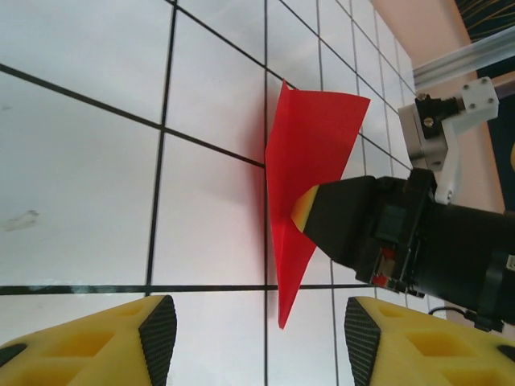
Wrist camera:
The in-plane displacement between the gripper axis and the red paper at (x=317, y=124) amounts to 0.046 metres to the right and 0.011 metres up.
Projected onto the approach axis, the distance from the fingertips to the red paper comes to 0.181 metres.
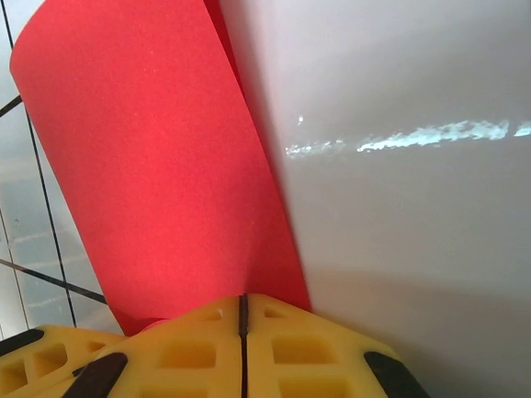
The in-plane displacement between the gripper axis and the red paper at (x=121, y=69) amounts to 0.034 metres to the left and 0.055 metres up.
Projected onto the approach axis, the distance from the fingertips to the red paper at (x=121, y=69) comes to 0.036 metres.
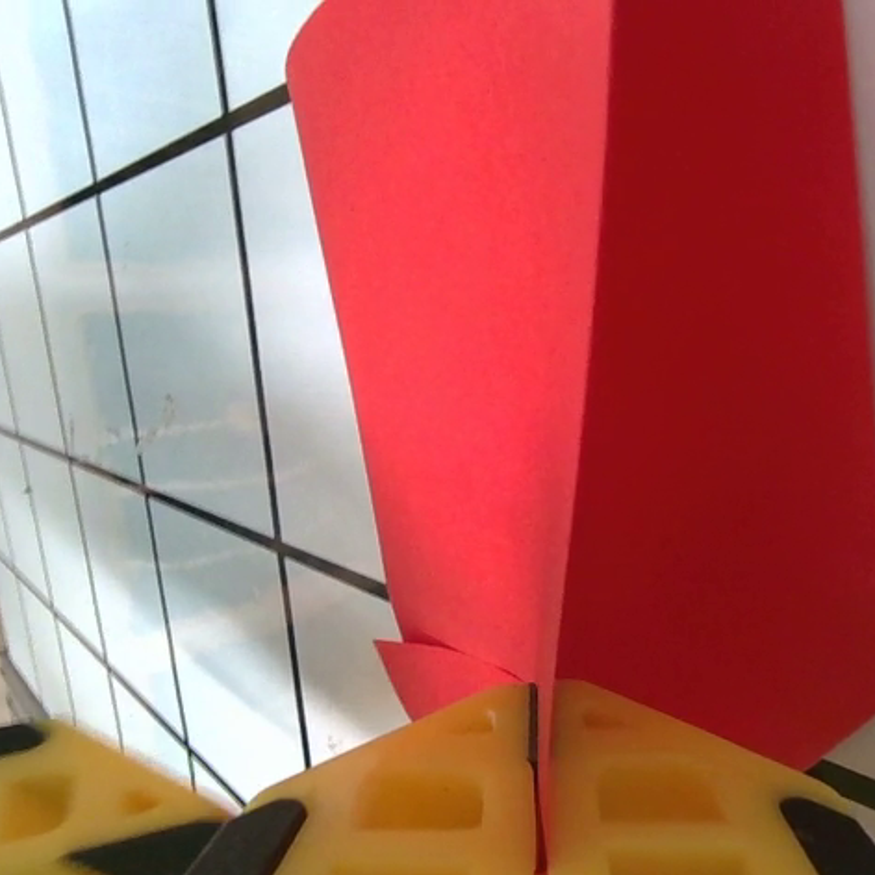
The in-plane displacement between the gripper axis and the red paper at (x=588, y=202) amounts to 0.006 metres to the right and 0.059 metres up.
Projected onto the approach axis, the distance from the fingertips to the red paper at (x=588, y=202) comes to 0.030 metres.
